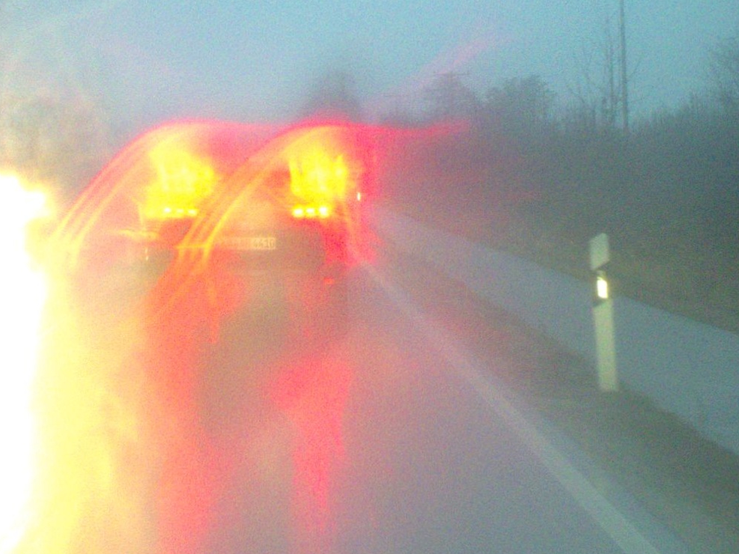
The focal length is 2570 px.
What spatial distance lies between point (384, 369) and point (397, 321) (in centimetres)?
41

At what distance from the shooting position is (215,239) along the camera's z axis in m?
20.8

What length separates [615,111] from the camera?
50950 millimetres

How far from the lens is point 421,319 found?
20.9 metres

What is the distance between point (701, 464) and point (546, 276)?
386 centimetres

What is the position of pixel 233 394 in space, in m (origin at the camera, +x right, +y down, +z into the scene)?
(-1.12, 0.96, 21.06)

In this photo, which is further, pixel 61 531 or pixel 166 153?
pixel 166 153

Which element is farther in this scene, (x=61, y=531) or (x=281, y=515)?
(x=281, y=515)

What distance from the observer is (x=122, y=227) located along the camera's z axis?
20903 millimetres

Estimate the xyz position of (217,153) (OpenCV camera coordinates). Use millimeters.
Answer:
(-1235, -997, 20825)

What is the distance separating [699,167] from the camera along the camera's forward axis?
136ft

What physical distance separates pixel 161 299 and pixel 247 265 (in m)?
0.75

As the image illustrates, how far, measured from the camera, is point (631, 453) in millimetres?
14314

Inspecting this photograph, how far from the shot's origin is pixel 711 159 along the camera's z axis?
136 ft

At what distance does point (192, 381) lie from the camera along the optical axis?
825 inches

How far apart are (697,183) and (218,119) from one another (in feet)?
71.4

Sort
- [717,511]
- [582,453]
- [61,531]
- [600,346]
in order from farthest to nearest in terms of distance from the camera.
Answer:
[600,346]
[582,453]
[717,511]
[61,531]

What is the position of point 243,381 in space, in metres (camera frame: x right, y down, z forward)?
(-1.03, 0.85, 21.06)

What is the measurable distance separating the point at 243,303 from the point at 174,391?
90cm

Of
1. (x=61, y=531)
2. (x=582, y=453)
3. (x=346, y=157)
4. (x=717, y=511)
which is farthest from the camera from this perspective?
(x=346, y=157)

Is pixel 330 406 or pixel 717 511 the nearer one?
pixel 717 511

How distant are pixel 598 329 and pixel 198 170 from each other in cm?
481

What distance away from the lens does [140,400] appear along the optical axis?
20.7 metres
